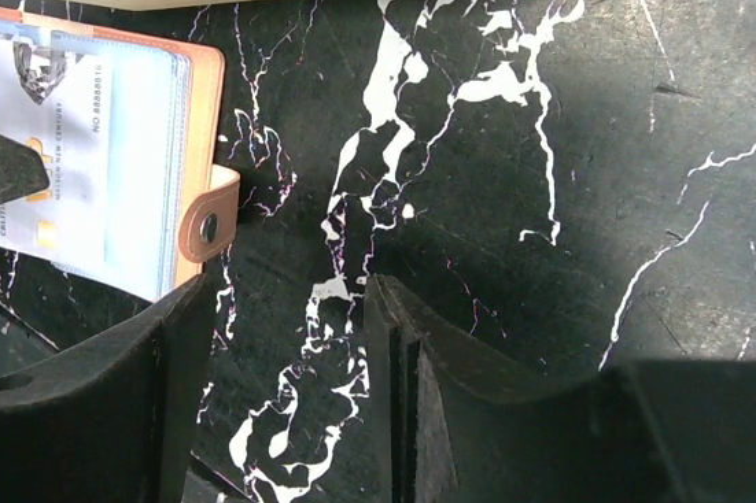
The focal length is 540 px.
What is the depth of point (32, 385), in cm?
7.1
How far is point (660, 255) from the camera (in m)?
0.141
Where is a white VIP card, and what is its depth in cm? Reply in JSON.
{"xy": [50, 95], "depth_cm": 20.4}
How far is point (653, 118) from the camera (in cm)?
13.6
